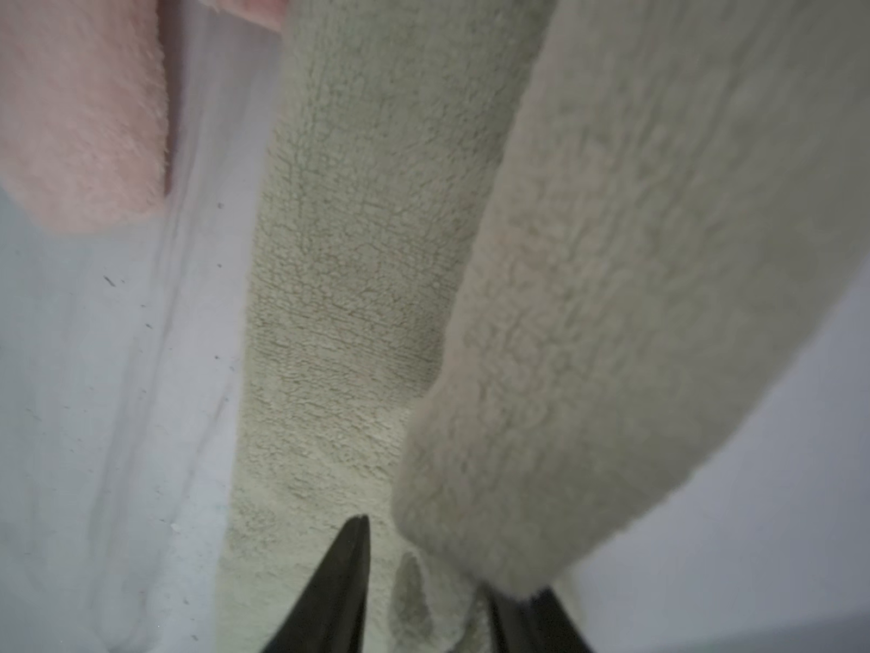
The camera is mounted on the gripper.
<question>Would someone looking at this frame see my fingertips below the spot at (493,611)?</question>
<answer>No.</answer>
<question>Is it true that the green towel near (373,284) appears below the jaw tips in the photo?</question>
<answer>No.</answer>
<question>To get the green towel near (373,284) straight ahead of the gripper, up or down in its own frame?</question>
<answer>Up.</answer>
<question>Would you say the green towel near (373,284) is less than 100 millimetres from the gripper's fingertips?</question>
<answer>Yes.</answer>
